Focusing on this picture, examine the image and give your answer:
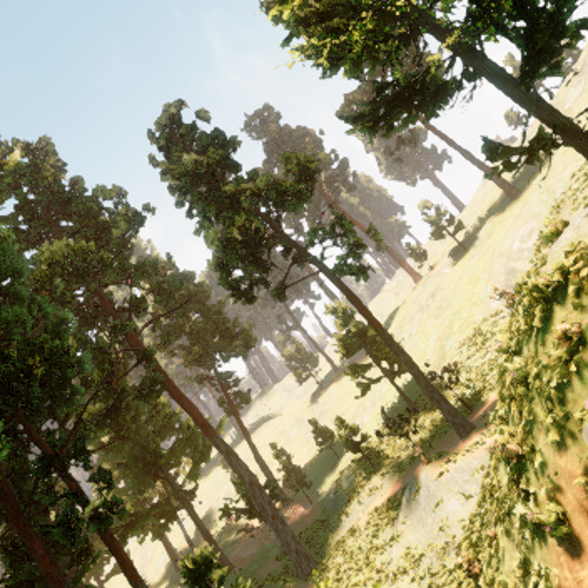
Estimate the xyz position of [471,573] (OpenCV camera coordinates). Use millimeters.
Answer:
(4495, 7315, 16191)

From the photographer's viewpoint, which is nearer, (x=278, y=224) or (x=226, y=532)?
(x=278, y=224)

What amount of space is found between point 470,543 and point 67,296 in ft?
80.3

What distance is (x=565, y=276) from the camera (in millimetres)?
11496

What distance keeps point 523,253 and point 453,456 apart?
1882 cm

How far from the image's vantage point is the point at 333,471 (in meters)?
44.3

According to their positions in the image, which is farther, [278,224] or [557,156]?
[557,156]

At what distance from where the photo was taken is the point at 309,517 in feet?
128

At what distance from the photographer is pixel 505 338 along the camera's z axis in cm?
1369

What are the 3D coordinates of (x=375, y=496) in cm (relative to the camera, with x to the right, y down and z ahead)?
(410, 1106, 3241)

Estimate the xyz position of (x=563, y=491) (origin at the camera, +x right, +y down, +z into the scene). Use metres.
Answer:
(5.05, 3.72, 11.91)

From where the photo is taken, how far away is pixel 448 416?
91.2 feet

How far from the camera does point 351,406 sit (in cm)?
5581

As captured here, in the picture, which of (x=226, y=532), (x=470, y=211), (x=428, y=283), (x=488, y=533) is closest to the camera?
(x=488, y=533)

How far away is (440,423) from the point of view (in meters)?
33.3

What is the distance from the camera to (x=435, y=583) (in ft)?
65.5

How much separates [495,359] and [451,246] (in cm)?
3151

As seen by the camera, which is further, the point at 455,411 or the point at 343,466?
the point at 343,466

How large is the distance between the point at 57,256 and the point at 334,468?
27321mm

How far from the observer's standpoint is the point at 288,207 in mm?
29319

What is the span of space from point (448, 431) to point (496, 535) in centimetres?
1698

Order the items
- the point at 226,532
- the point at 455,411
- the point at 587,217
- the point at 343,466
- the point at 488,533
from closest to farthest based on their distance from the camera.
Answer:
the point at 587,217 < the point at 488,533 < the point at 455,411 < the point at 343,466 < the point at 226,532

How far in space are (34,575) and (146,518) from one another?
13740 millimetres
